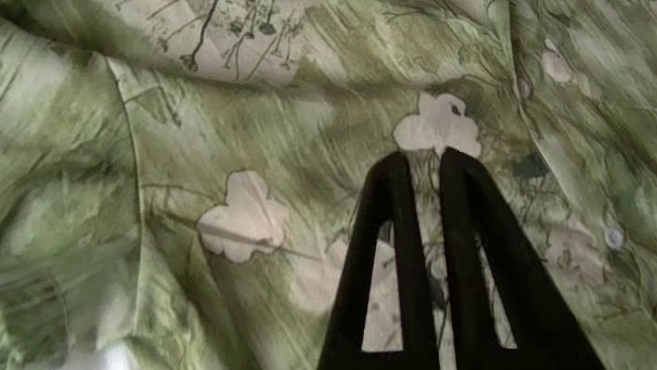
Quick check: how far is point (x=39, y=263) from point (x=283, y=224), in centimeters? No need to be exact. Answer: 10 cm
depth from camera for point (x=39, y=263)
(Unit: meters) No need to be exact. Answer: 0.24 m
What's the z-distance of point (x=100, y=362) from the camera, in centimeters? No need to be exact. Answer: 25 cm
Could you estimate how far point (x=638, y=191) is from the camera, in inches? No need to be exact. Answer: 14 in
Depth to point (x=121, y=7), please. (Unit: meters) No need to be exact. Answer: 0.31 m
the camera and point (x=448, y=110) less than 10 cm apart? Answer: No
